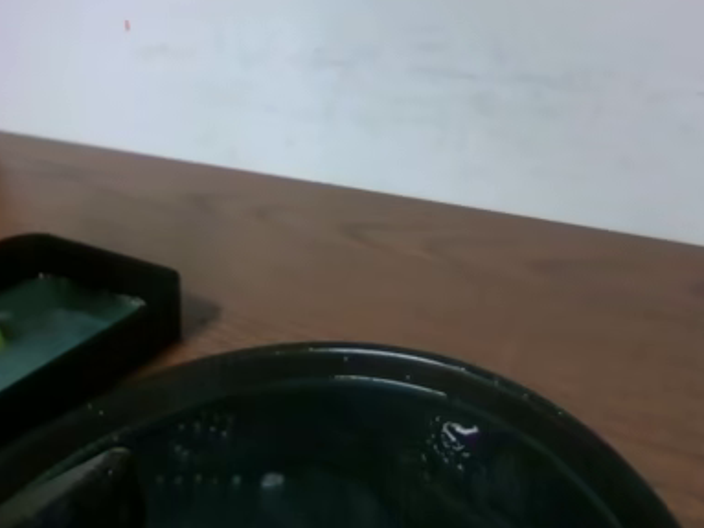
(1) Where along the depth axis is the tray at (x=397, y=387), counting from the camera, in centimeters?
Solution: 36.8 cm
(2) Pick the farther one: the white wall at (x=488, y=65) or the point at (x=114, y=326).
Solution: the white wall at (x=488, y=65)
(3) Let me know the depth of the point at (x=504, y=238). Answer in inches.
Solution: 22.2 in
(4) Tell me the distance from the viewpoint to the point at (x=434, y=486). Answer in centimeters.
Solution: 30.3 cm
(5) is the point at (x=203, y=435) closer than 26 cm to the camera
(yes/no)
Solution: no
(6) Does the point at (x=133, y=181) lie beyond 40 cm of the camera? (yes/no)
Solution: yes
